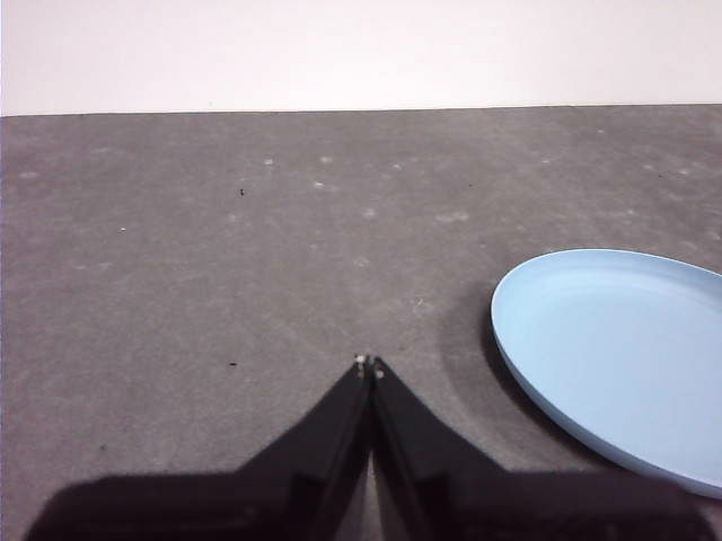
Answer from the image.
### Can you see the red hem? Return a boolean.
False

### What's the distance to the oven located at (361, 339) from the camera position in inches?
I can't tell, because I don't see any oven.

### Work out which of the plate located at (621, 356) and pixel (359, 262) is closer to the camera.
The plate located at (621, 356)

